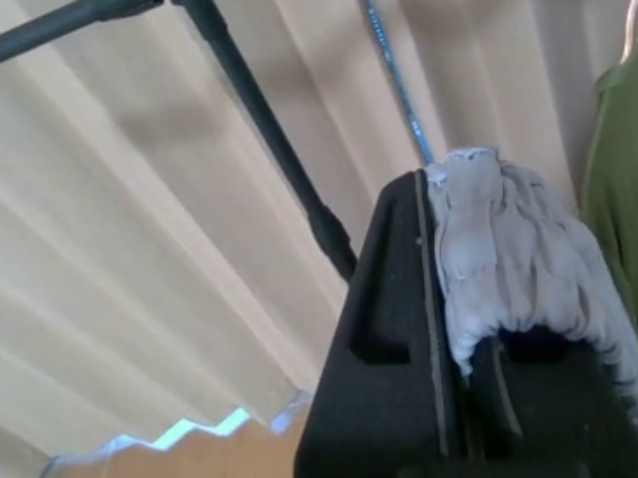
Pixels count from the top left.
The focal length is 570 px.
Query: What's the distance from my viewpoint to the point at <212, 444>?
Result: 151.2 cm.
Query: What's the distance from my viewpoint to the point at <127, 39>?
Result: 72.0 cm.
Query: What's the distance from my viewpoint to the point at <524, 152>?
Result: 78.2 cm.
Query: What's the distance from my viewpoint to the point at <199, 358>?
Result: 124.8 cm.
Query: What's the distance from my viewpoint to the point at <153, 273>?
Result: 105.5 cm.
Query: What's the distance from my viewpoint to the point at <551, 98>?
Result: 71.3 cm.
